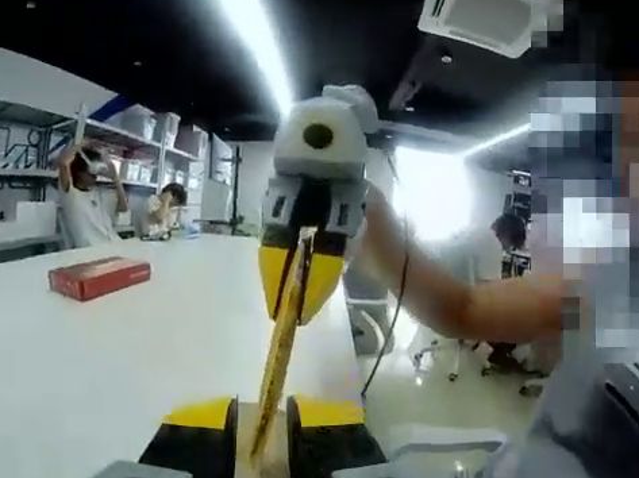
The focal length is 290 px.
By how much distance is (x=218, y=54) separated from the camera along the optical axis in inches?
103.04

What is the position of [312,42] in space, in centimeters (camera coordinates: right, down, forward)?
(2.2, -206.3, 249.2)

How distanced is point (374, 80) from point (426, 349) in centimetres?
311.1

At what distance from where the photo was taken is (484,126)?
12.531ft

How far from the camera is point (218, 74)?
3.118 m

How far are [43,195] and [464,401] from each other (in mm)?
4035

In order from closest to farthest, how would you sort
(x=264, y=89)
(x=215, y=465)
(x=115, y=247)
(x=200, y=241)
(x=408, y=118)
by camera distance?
(x=215, y=465) → (x=115, y=247) → (x=200, y=241) → (x=264, y=89) → (x=408, y=118)

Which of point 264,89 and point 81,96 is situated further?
point 264,89

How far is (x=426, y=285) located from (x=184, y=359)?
0.330 m

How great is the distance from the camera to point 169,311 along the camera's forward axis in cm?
47.9

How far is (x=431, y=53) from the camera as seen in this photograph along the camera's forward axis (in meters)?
2.327

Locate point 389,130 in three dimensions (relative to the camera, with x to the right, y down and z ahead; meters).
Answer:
(1.292, -1.928, 4.743)

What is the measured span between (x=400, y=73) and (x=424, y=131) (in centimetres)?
188.1

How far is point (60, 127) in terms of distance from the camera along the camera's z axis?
73.49 inches

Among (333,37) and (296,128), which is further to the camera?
(333,37)

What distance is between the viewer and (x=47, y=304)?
370 mm

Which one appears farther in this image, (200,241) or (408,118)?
(408,118)

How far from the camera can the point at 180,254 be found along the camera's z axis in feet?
3.655

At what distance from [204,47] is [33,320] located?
3186 mm

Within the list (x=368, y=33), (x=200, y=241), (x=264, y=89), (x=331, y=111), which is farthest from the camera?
(x=264, y=89)

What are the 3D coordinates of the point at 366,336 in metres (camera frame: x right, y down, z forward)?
(0.195, 0.379, 1.074)

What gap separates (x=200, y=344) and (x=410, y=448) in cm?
41.4

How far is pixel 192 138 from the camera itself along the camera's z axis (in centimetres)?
448.7
